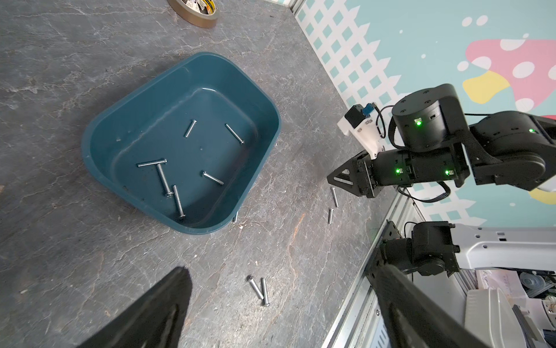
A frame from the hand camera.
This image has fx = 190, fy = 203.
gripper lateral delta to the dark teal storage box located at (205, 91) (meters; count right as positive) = -0.130
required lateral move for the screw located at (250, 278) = left
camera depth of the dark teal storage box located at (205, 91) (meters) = 0.339
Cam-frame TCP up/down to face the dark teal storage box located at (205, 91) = up
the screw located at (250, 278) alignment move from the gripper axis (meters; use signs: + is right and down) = [-0.043, 0.166]
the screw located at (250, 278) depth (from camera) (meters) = 0.275
